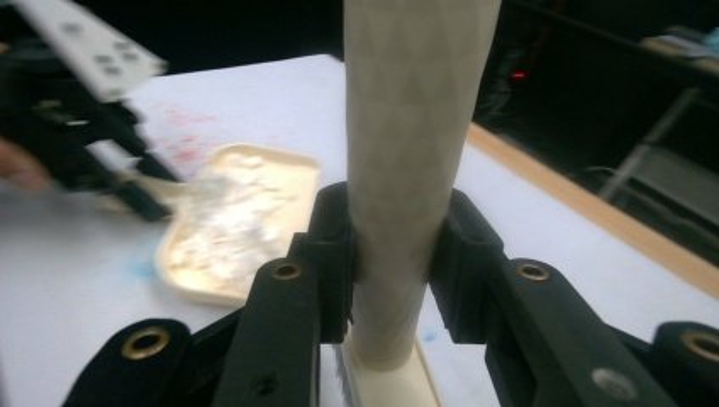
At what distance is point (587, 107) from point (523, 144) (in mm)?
369

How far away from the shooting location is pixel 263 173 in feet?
1.173

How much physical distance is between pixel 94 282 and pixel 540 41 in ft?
6.288

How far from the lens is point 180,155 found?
1.228 ft

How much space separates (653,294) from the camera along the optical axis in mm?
347

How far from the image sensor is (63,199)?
0.305m

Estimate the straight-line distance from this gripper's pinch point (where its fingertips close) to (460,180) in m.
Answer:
0.339

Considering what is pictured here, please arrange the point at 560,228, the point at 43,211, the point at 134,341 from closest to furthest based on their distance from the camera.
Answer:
the point at 134,341, the point at 43,211, the point at 560,228

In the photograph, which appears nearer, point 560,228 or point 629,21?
point 560,228

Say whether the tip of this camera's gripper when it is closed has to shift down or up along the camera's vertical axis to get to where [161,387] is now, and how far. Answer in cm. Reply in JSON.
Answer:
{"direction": "down", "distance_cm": 1.8}

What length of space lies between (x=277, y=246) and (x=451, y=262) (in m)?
0.241

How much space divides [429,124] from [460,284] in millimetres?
35

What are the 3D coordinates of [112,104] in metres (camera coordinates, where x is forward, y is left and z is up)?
(0.275, 0.185, 0.074)

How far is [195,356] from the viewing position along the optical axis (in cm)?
6.1

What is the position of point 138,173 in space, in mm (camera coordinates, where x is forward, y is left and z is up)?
(300, 181, 24)

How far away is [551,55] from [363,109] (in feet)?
6.283

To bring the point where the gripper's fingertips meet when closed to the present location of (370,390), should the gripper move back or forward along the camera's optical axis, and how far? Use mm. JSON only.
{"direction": "forward", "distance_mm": 22}

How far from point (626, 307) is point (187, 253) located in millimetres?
378

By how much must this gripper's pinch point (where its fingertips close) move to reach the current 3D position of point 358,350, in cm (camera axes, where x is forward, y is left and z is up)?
(2.7, 0.9, -4.9)

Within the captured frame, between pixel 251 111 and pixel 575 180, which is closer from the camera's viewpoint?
pixel 251 111

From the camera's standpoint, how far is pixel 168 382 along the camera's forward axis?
0.050 m

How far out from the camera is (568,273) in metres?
0.347

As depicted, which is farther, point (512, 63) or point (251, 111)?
point (512, 63)

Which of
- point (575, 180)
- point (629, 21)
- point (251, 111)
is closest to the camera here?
point (251, 111)

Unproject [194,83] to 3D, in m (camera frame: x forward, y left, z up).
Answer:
(0.488, 0.219, 0.159)

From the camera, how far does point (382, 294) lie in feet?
0.317

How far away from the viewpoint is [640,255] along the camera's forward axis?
0.387 meters
